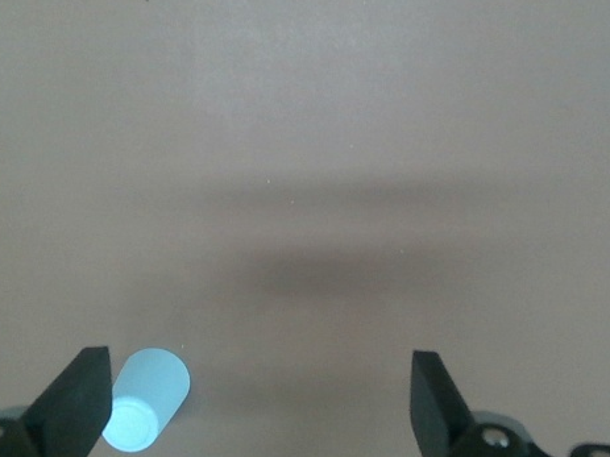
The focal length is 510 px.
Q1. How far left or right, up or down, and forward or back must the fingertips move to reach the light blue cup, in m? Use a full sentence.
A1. I can touch the light blue cup with my fingertips by moving 0.129 m to the left, 0.182 m down and 0.309 m forward.

